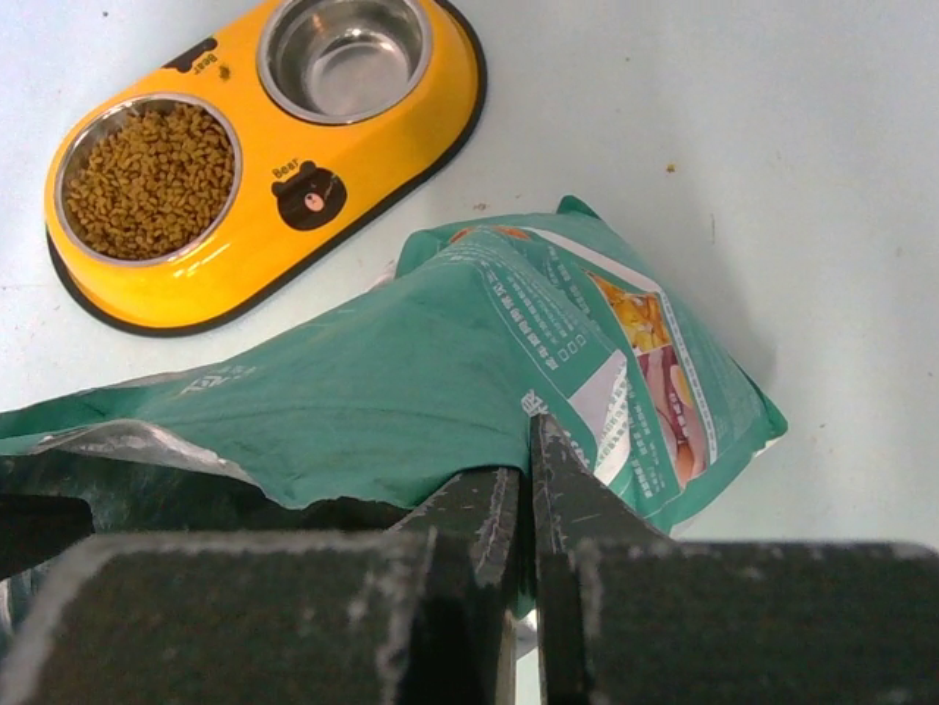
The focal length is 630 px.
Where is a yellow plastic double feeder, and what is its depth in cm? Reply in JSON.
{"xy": [336, 81], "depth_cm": 51.9}
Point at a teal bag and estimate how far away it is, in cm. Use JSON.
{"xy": [523, 323], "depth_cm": 17.2}
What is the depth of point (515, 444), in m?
0.12
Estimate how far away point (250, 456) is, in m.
0.12
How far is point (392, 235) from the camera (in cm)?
49.0
